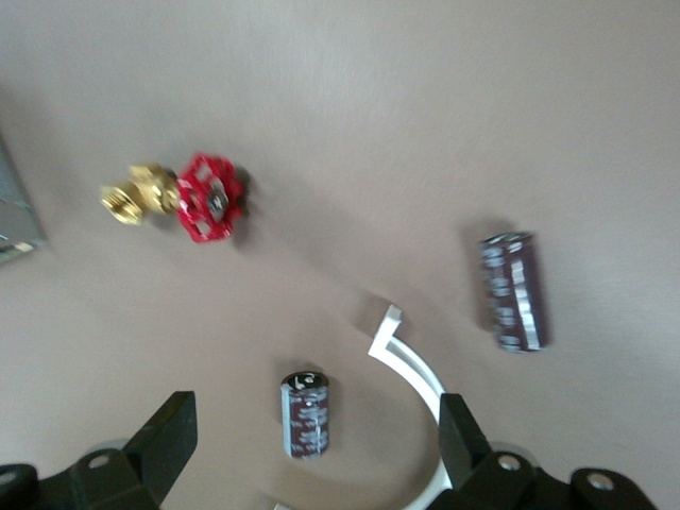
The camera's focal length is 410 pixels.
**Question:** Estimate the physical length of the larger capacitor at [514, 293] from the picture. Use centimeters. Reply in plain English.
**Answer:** Lengthwise, the larger capacitor at [514, 293] comes in at around 6.3cm.

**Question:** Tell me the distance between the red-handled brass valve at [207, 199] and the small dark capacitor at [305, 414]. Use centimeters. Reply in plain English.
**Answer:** The actual distance between the red-handled brass valve at [207, 199] and the small dark capacitor at [305, 414] is close to 14.2cm.

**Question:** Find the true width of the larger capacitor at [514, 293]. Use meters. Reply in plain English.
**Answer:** To grasp the larger capacitor at [514, 293], the gripper must open about 0.027m.

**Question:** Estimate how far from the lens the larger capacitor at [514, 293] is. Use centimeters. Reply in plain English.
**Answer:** The larger capacitor at [514, 293] has a depth from the camera of 21.7cm.

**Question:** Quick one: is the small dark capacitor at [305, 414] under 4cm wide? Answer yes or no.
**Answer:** Yes.

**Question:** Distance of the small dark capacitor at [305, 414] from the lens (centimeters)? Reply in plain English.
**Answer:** The distance from the camera to the small dark capacitor at [305, 414] is 25.5cm.

